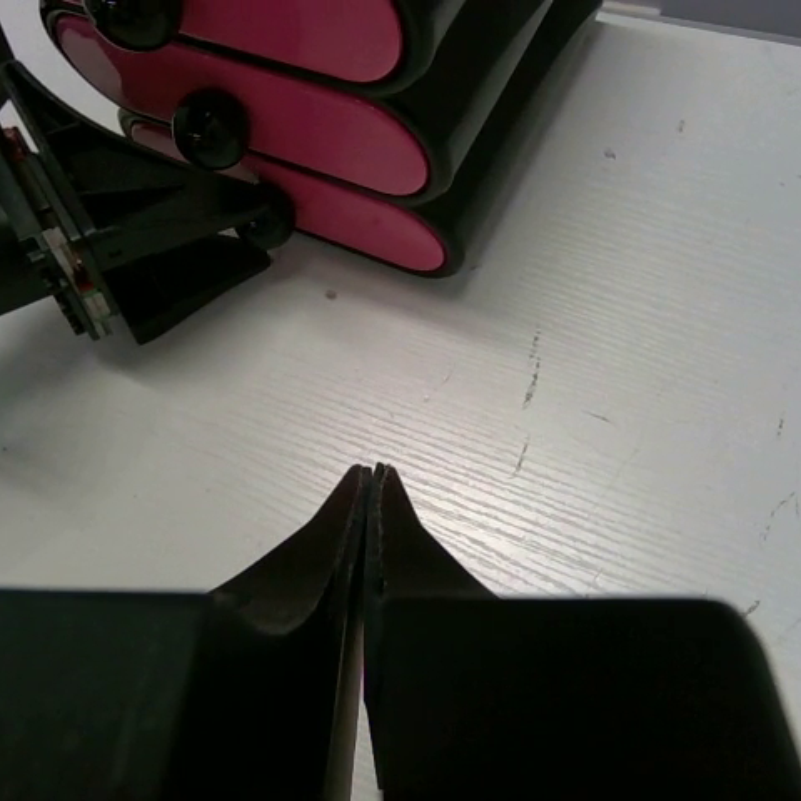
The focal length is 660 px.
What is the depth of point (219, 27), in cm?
21.4
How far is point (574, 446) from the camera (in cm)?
28.7
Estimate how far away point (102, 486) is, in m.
0.318
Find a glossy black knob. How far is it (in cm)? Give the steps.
Position in the image: (130, 24)
Opposite edges: (95, 25), (179, 25)
Apparent size = 179 - 95 = 84 px
Actual size ~ 2.5 cm
Depth = focal length * actual size / apparent size = 660 * 2.5 / 84 = 19.6 cm
